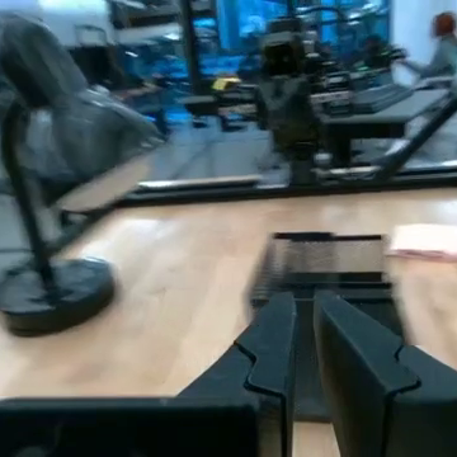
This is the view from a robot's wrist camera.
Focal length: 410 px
How big is the gap between the gripper tips and the black gooseneck desk lamp at pixel [57, 292]? Round it.
Looks like 0.41m.
